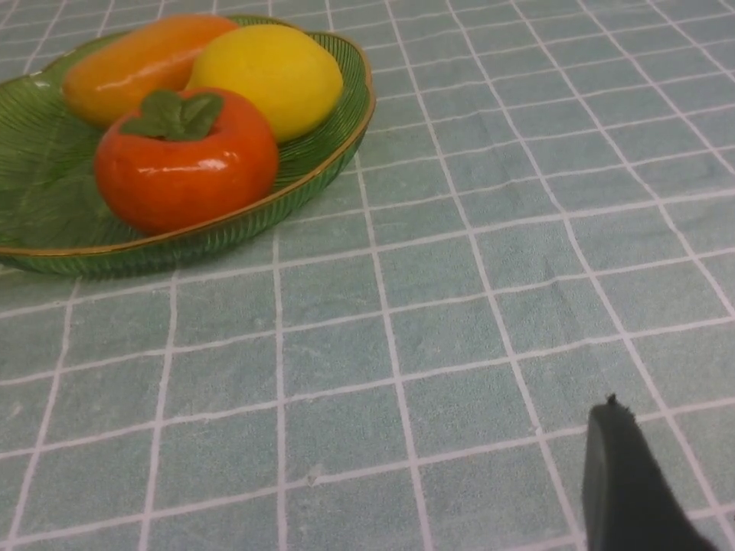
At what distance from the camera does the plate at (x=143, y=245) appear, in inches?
around 12.4 inches
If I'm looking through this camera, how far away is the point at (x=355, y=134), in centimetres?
around 35.0 centimetres
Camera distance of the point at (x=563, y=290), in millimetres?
around 302 millimetres
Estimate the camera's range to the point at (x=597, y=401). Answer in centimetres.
around 25.7 centimetres
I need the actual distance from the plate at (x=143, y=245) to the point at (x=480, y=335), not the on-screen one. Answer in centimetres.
around 15.2 centimetres
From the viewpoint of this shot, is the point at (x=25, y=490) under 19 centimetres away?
no
